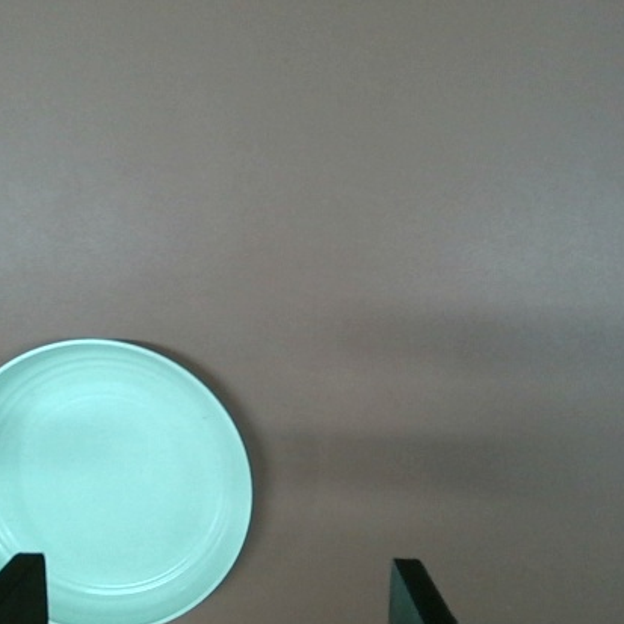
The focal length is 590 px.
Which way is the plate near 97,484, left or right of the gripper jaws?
left
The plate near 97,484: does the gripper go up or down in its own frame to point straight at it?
down
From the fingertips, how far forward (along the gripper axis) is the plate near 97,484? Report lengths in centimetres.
23.1
